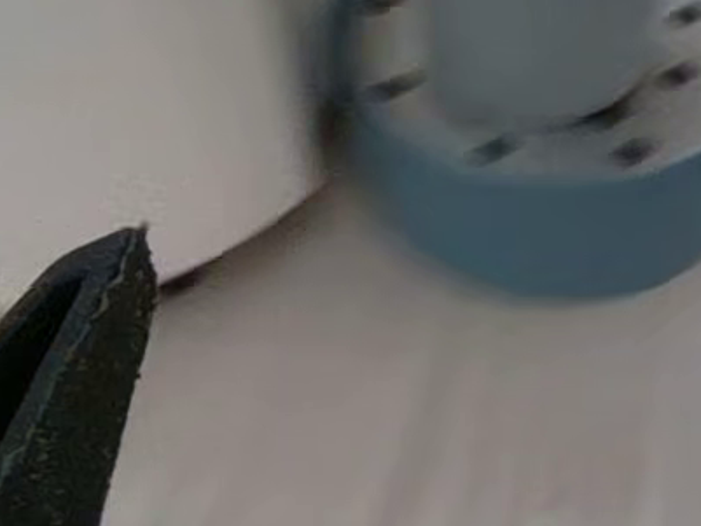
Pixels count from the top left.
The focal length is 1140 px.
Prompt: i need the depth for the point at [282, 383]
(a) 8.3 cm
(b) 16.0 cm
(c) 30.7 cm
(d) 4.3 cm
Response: c

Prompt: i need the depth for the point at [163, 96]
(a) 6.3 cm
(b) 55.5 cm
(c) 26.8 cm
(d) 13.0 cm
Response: c

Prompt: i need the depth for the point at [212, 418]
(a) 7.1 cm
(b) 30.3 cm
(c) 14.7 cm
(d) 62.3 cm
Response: b

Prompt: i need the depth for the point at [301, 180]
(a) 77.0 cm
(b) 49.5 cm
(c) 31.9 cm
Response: c

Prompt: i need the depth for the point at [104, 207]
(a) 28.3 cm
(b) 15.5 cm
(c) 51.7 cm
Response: a

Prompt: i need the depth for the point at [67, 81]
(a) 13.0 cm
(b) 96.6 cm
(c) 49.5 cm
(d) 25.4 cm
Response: d

